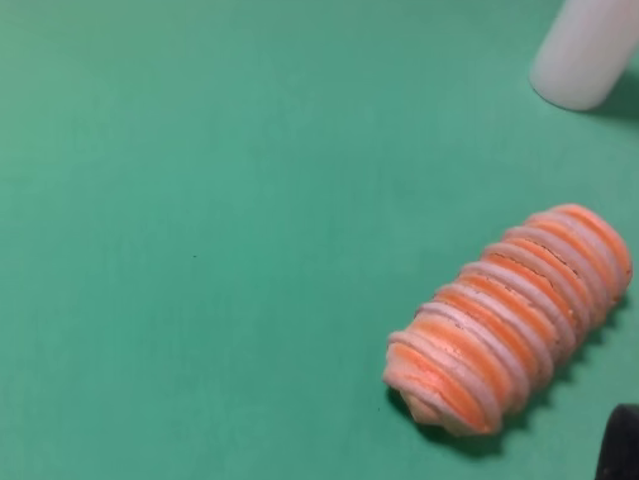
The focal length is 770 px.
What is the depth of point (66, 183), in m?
0.417
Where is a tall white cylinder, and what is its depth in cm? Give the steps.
Pixel: (594, 37)
Opposite edges: (557, 17), (630, 57)
Apparent span = √((630 − 557)² + (57 − 17)²) = 83 px
Real span ≈ 4.7 cm
Depth = focal length × real span / apparent span = 770 × 4.7 / 83 = 43.6 cm
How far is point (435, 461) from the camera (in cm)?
35.3
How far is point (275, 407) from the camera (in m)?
0.360
